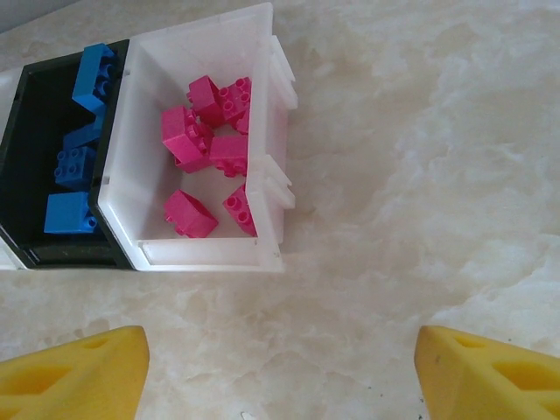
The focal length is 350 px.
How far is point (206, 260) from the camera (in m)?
0.246
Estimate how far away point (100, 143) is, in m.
0.252
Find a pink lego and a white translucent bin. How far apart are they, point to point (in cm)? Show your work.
Pink lego: at (193, 220), depth ~ 26.1 cm
White translucent bin: at (228, 47), depth ~ 26.5 cm
Gap across the image ~ 13.7 cm
Depth gap = 26.5 - 26.1 = 0.4 cm
Total distance = sqrt(gap across the image**2 + depth gap**2) = sqrt(13.7**2 + 0.4**2) = 13.7 cm
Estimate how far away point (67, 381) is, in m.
0.063
